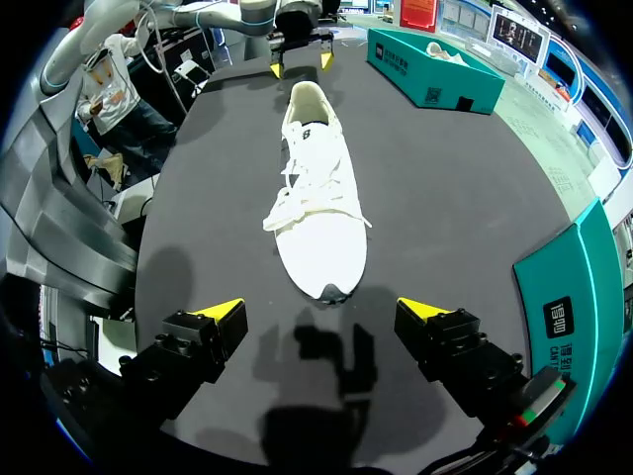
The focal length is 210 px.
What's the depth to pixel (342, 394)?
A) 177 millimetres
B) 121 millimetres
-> A) 177 millimetres
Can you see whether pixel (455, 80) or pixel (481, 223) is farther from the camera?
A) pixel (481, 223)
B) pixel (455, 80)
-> B) pixel (455, 80)
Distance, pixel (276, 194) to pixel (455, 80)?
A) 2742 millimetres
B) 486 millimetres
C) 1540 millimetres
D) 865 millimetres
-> B) 486 millimetres
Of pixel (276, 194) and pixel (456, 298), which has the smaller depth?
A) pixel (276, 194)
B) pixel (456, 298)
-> B) pixel (456, 298)
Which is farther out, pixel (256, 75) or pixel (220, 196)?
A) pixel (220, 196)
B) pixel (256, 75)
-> B) pixel (256, 75)
